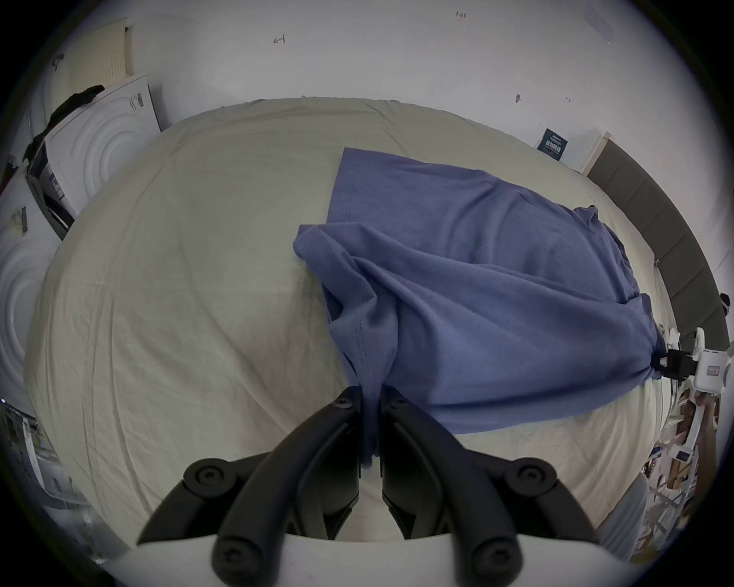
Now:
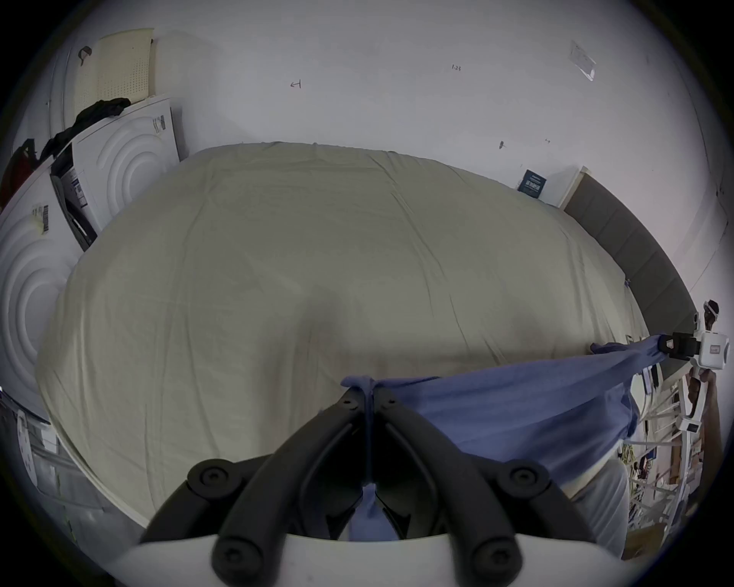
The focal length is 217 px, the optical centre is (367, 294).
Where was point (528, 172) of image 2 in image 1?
[547, 131]
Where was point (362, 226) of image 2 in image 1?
[338, 164]
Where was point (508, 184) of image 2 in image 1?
[527, 142]
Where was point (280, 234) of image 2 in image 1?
[228, 183]
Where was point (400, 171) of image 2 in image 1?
[399, 114]
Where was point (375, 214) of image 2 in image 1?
[359, 151]
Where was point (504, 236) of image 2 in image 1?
[531, 188]
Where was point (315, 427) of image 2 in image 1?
on the gripper
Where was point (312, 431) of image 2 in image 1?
on the gripper
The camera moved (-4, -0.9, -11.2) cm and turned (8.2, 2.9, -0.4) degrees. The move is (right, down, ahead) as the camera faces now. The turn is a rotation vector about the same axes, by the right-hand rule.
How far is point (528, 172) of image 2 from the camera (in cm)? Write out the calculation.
Match in image 1: (547, 131)
Lens distortion: too large to triangulate
Estimated depth ≈ 86.5 cm
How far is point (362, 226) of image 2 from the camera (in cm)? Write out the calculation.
Match in image 1: (338, 164)
Lens distortion: too large to triangulate
Estimated depth ≈ 37.7 cm
